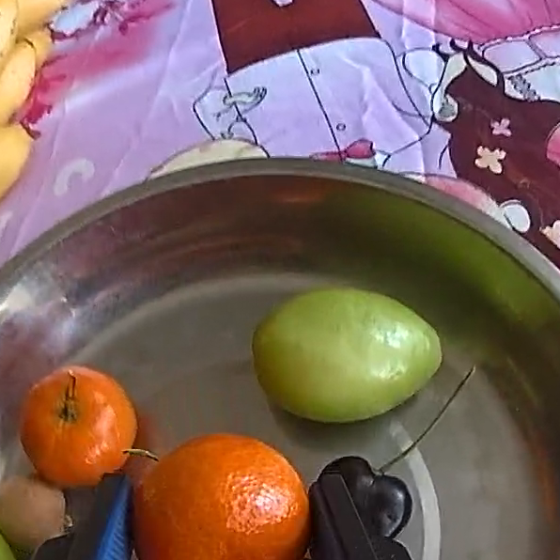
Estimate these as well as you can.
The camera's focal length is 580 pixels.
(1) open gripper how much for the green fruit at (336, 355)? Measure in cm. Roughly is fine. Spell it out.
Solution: Four centimetres
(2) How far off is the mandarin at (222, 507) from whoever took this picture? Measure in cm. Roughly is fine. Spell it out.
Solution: Eleven centimetres
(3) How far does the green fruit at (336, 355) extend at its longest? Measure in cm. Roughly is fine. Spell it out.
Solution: Five centimetres
